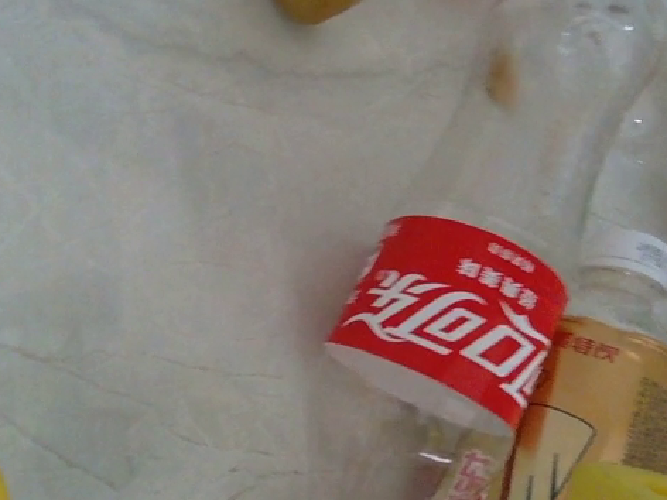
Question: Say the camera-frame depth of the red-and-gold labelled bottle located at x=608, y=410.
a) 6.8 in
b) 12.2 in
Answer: a)

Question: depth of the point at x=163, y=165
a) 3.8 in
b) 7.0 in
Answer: b)

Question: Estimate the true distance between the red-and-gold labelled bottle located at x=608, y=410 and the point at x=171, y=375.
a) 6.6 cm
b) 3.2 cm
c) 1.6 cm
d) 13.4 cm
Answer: d)

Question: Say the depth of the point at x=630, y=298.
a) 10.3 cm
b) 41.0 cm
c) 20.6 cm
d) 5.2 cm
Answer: c)

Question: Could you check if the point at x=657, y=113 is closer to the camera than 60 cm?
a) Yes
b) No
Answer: a)

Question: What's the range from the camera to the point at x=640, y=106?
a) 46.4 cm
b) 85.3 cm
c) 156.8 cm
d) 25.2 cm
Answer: d)

